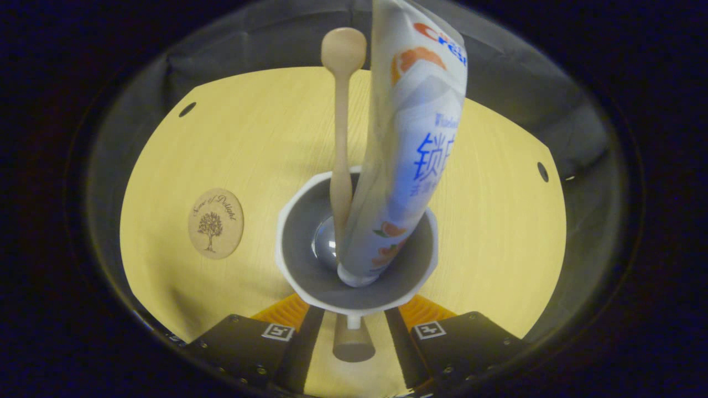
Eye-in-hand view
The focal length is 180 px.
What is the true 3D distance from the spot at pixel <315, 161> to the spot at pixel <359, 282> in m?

0.158 m.

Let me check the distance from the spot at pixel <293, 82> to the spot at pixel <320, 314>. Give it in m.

0.380 m.

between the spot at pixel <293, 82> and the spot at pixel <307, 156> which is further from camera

The spot at pixel <293, 82>.

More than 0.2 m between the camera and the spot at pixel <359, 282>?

No.

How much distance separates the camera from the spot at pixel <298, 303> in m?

0.097 m.

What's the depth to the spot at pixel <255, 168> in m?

0.188 m.

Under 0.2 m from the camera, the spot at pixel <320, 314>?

Yes.

